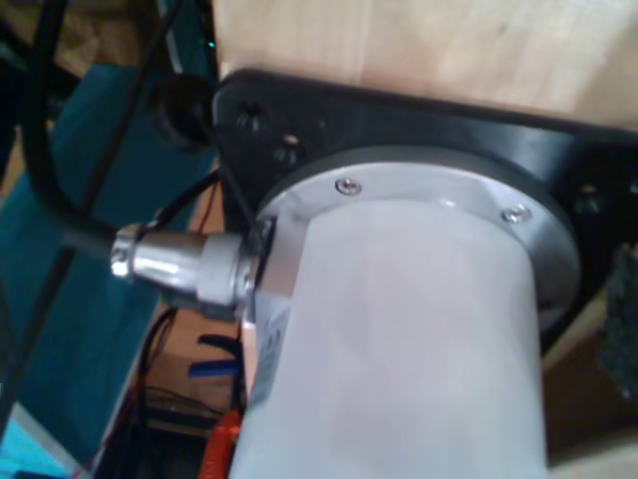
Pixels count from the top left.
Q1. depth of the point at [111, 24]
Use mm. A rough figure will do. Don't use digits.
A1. One thousand nine millimetres.

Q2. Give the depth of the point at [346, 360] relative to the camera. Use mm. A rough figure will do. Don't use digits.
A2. One hundred sixty millimetres.

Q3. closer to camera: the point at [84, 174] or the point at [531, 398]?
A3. The point at [531, 398].

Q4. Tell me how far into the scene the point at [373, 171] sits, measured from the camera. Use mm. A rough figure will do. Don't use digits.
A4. One hundred seventy-nine millimetres.

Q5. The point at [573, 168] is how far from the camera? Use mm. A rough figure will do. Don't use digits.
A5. One hundred seventy-six millimetres.

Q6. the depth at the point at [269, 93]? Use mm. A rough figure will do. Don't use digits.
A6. One hundred seventy-four millimetres.

